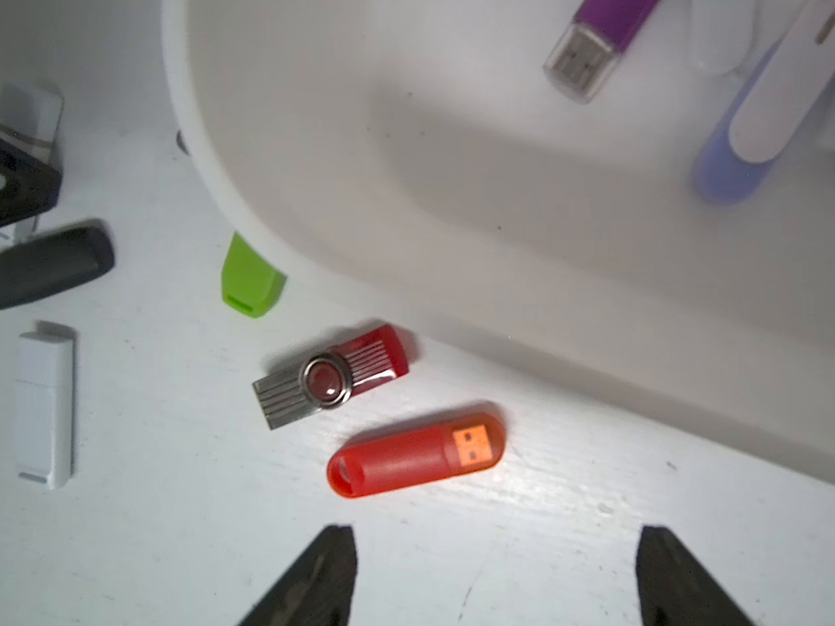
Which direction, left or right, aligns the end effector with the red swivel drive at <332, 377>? left
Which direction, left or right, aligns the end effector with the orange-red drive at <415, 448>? left
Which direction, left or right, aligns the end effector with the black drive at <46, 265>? left
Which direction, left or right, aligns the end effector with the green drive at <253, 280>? left
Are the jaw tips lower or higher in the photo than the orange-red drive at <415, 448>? lower
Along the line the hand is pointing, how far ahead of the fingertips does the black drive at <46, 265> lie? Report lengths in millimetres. 85
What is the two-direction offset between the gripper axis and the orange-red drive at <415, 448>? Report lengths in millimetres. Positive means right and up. (-24, -21)
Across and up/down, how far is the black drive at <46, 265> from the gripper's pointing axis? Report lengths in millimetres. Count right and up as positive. (-160, 25)
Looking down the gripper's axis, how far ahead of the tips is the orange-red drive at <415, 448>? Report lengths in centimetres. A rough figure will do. 5
